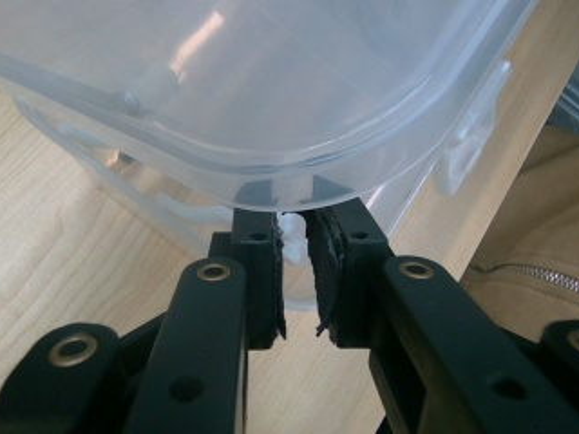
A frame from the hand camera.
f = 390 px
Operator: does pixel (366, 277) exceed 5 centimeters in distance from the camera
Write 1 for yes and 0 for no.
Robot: 1
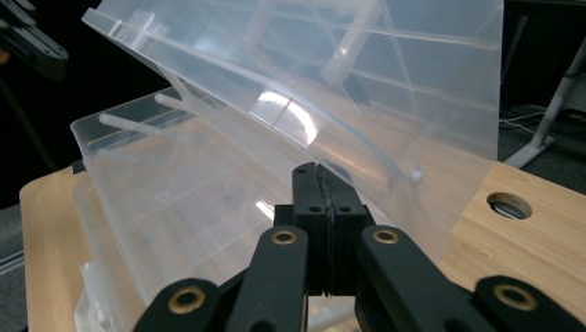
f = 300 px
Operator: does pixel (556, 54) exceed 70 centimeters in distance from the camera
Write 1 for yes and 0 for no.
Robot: 1
